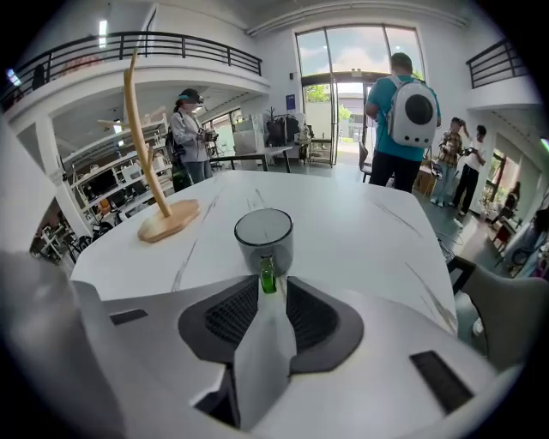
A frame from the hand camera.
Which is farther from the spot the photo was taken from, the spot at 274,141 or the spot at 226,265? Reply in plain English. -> the spot at 274,141
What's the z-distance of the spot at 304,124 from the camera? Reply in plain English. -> Somewhere near 10.8 feet.
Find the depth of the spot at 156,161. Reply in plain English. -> The camera is 6.3 feet from the spot at 156,161.
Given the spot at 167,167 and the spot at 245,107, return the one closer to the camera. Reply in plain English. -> The spot at 167,167, it seems.
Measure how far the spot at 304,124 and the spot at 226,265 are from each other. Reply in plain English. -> Looks like 14.0 feet.
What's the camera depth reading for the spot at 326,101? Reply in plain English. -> About 9.0 feet.
